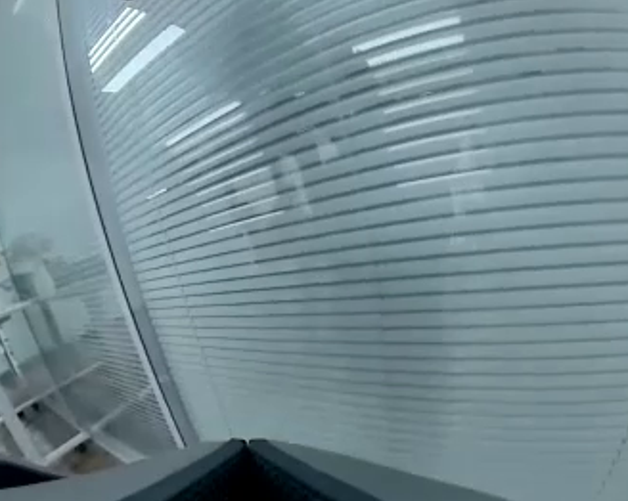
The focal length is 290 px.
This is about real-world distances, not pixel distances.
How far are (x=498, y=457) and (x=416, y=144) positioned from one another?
1.476 feet

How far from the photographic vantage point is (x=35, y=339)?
897 millimetres

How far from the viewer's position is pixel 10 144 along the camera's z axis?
0.63 m

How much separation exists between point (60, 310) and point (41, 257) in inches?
7.54

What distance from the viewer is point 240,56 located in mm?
348

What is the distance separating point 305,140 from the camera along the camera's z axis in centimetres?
35.1

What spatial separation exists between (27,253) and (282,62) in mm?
1064

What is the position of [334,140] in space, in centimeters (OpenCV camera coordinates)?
(2.5, -12.9, 33.9)

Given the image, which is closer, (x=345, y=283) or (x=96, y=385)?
(x=345, y=283)

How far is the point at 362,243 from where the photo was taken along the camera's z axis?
0.36m

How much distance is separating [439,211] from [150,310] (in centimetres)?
56.7

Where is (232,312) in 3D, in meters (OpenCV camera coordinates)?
(-0.135, 0.104, 0.462)

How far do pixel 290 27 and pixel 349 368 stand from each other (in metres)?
0.46

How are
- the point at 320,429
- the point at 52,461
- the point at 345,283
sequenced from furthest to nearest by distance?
the point at 52,461
the point at 320,429
the point at 345,283

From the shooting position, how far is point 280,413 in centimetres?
47.8

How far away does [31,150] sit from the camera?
585 mm

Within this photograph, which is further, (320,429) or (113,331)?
(113,331)

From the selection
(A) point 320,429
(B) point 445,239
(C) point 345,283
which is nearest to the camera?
(B) point 445,239

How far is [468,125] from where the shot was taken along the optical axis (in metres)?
0.28

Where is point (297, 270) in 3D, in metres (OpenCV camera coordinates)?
(-0.022, 0.028, 0.402)

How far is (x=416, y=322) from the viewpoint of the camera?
35.5cm

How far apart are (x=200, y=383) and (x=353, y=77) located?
60.8cm

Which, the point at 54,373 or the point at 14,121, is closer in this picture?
the point at 14,121
